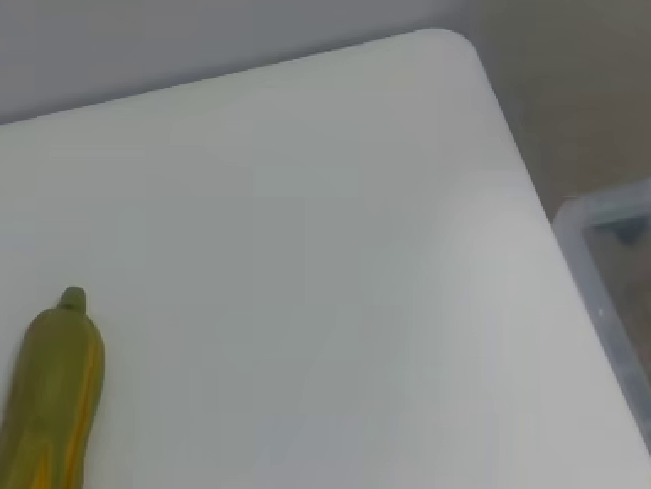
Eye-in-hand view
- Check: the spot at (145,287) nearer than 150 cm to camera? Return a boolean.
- True
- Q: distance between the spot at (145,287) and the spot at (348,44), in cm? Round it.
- 23 cm.
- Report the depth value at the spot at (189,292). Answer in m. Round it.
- 0.62 m.
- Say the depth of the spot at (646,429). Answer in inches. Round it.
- 23 in.
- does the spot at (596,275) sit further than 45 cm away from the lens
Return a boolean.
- True
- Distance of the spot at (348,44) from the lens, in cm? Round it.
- 72 cm.
